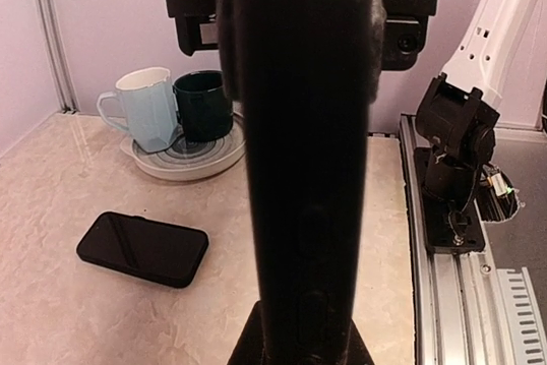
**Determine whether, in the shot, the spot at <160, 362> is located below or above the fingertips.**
below

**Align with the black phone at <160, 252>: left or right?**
left

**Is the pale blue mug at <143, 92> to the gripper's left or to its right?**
left

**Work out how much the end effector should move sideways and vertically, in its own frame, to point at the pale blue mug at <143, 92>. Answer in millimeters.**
198 millimeters left, 58 millimeters down

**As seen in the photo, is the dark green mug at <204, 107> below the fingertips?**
no

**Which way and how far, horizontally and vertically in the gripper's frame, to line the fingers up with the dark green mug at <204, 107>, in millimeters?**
126 millimeters left, 98 millimeters down

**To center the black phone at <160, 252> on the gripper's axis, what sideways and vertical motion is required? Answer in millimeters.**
142 millimeters left, 180 millimeters down

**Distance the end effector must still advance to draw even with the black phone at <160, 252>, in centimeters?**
20.0 centimeters

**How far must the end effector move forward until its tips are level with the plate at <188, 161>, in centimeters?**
36.7 centimeters

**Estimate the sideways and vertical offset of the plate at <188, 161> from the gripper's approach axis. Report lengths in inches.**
5.8 inches left, 6.4 inches down

